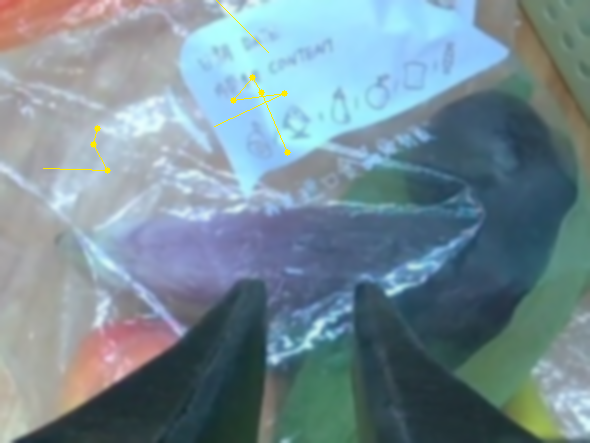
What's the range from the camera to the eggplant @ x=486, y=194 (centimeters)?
27.1

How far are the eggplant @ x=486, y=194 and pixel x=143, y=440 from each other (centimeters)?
20.8

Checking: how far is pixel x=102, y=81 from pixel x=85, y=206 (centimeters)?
4.7

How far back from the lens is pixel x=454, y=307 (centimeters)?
26.3

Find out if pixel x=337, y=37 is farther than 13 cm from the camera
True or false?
True.

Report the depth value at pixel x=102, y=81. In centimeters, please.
30.4

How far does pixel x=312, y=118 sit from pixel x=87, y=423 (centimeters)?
19.4

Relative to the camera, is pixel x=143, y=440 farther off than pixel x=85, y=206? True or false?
False.

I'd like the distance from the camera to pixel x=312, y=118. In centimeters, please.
27.0

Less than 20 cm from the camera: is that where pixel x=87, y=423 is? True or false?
True.

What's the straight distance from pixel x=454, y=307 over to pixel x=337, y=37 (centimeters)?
9.9

